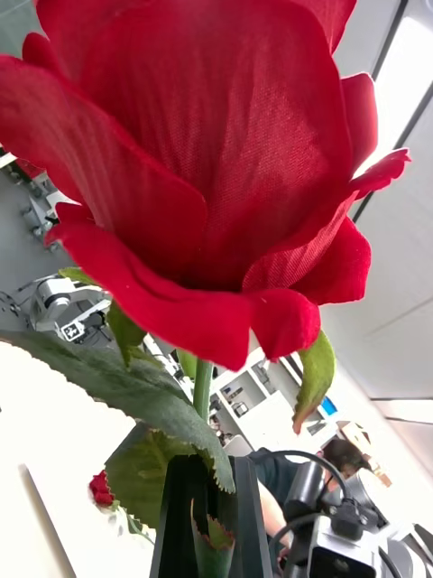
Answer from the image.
Camera distance of point (99, 557)?
Options: 0.90m | 0.56m
Answer: 0.56m
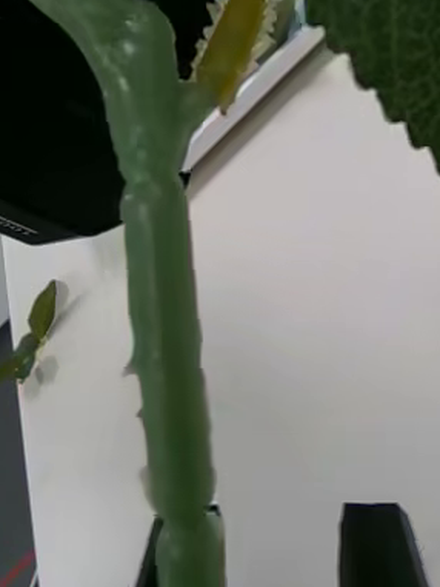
Camera distance of point (297, 221)?
Options: 1.71m | 0.49m | 0.92m
Answer: 0.49m
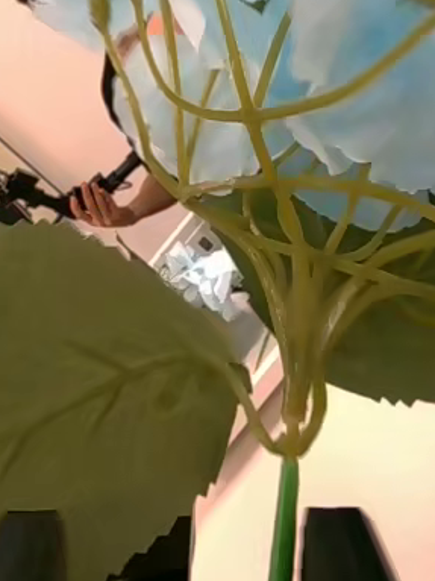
Camera distance of point (355, 437)?
Options: 0.51m | 0.89m | 0.30m | 1.53m
Answer: 0.51m
